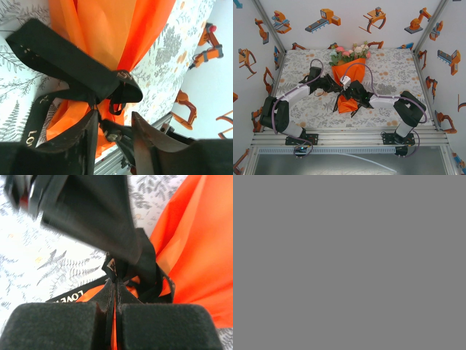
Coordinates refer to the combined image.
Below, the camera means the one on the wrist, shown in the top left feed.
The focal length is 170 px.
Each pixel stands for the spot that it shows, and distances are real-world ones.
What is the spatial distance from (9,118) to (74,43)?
4.32 inches

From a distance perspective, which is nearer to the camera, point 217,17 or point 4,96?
point 4,96

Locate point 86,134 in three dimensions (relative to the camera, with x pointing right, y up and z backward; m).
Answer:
(-0.017, -0.027, -0.095)

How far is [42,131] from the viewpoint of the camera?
0.736 ft

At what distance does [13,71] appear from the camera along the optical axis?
6.46 inches

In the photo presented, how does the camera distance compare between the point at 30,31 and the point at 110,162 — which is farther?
the point at 110,162

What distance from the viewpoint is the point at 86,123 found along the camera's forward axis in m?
0.106

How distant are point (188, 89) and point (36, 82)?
724mm

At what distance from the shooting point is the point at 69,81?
6.48 inches

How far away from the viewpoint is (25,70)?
173 mm

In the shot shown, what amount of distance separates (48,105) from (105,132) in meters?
0.093

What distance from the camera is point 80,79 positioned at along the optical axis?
5.81 inches

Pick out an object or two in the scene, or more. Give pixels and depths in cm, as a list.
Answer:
- ribbon knot (106, 81): 15.6 cm

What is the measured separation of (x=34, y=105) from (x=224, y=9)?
0.764 metres

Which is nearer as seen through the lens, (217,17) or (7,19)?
(7,19)

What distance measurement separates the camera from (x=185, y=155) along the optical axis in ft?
0.133

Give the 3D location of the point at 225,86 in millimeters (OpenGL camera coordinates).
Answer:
(446, 4, -689)

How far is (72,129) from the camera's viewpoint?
0.097m
